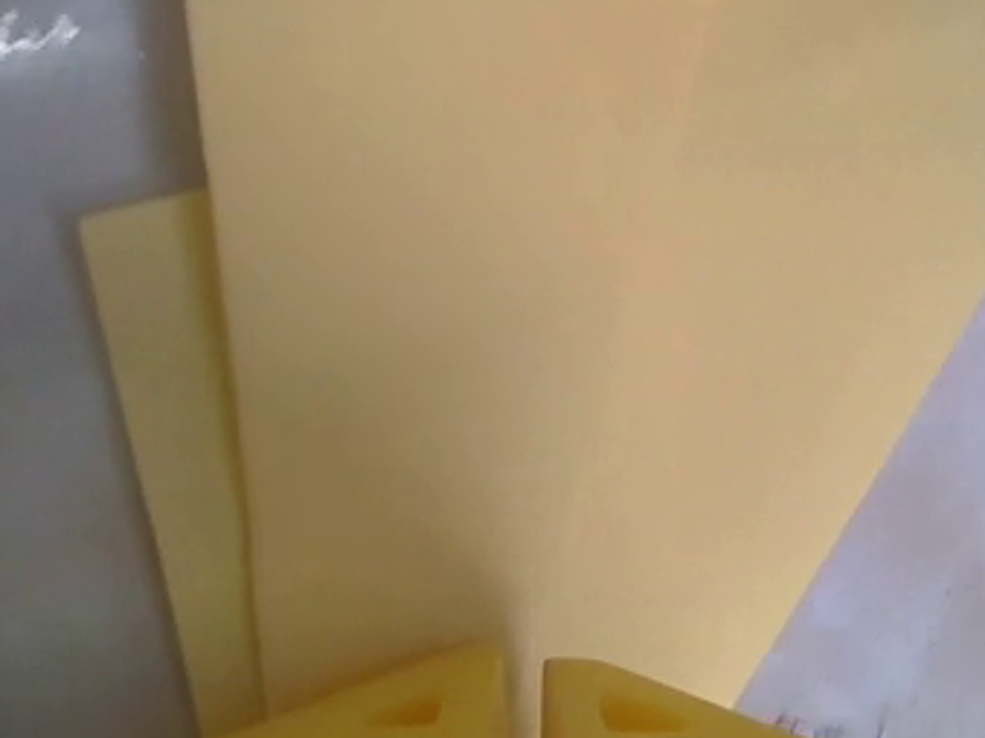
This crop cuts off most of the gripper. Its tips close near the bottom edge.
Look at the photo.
[INFO] the paper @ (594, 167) lateral offset relative to the gripper (cm): right 0.5
